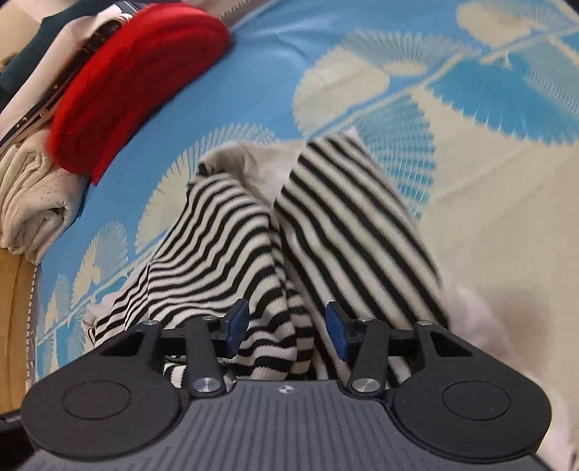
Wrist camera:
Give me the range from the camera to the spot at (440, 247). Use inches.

7.0

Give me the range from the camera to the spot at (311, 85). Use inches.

12.7

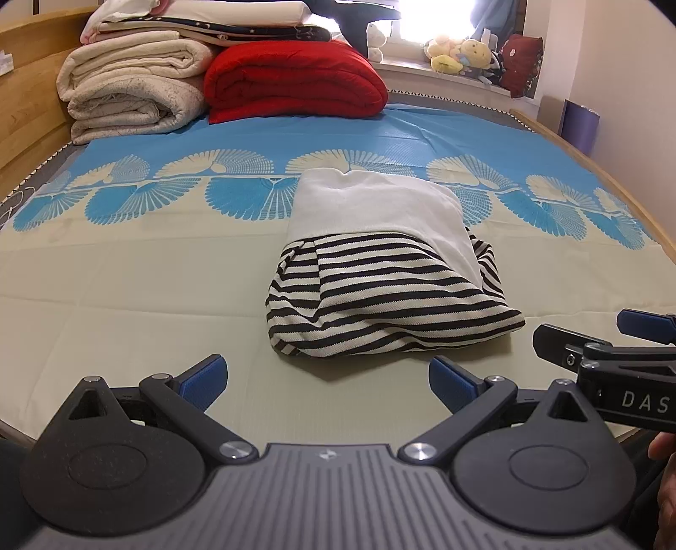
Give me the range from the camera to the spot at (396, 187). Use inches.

15.9

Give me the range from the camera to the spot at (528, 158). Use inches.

32.8

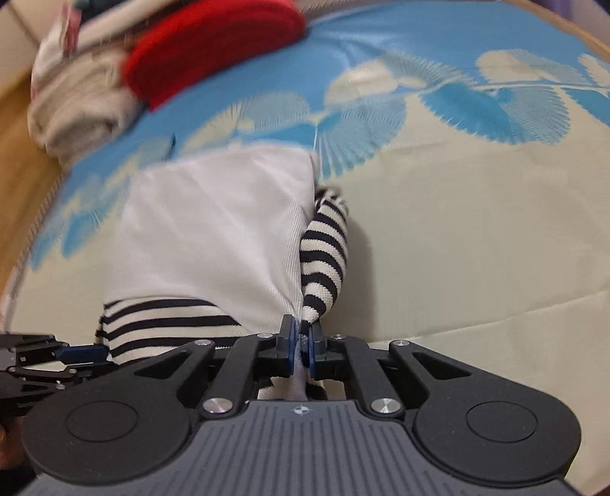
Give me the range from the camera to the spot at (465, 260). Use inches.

8.8

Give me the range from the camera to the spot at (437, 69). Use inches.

15.1

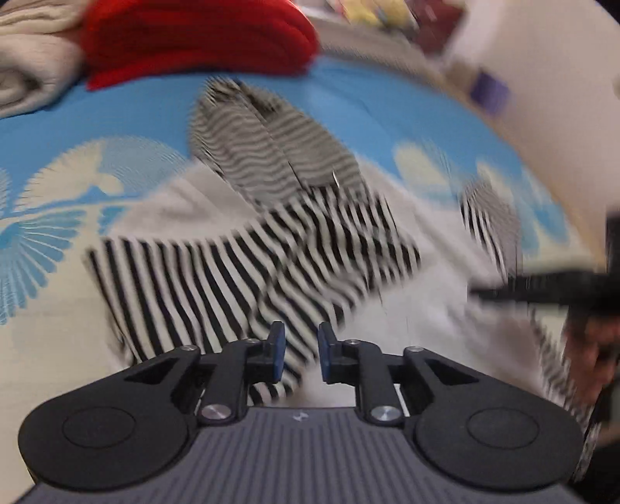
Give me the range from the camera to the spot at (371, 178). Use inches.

16.1

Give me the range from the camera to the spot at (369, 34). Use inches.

39.2

